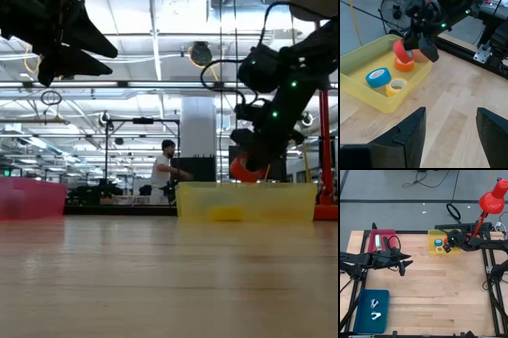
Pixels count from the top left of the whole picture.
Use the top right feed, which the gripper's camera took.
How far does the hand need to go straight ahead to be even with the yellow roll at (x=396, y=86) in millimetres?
292 mm.
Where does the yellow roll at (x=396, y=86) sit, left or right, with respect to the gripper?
Left.
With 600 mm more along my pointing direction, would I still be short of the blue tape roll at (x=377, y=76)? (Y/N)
N.
